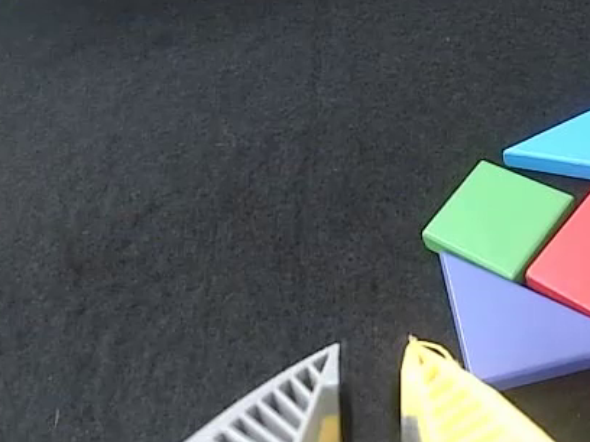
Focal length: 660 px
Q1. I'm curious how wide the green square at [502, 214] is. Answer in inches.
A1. approximately 1.3 in

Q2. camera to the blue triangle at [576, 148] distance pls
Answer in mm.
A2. approximately 218 mm

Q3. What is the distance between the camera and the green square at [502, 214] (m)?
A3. approximately 0.207 m

